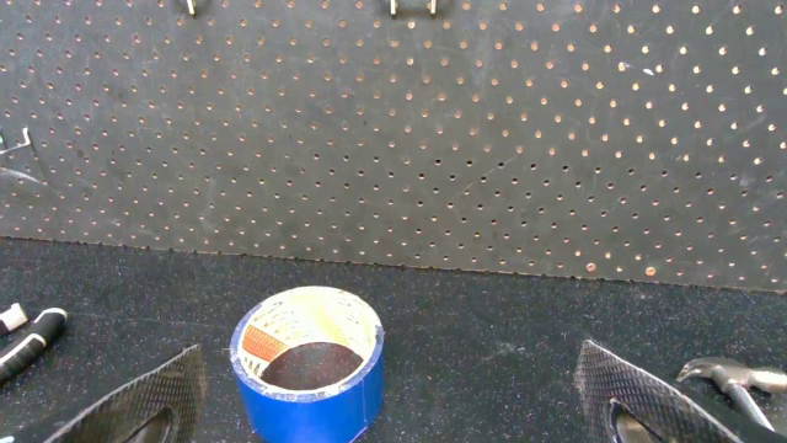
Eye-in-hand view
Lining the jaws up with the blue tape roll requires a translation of 3.7 cm to the left and 12.2 cm down.
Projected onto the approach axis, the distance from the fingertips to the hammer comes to 11.7 cm.
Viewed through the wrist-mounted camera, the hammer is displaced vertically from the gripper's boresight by 13.8 cm down.
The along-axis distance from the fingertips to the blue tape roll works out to 7.1 cm.
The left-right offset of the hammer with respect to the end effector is 22.2 cm to the right.
